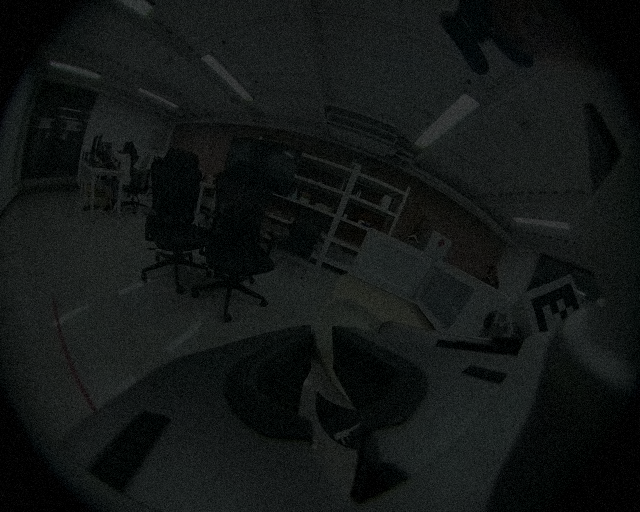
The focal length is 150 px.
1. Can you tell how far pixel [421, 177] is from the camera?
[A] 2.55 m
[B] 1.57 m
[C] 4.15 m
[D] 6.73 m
A
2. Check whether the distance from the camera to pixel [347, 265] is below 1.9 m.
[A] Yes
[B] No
B
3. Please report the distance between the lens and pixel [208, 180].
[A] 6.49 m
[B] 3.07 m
B
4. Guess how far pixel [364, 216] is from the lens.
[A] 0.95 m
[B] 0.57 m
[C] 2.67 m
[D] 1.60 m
C
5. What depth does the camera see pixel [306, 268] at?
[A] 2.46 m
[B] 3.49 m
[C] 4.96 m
A
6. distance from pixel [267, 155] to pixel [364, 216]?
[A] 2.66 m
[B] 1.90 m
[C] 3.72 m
B
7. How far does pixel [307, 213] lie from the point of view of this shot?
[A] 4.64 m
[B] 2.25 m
B
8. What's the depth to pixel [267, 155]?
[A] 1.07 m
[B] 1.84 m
B
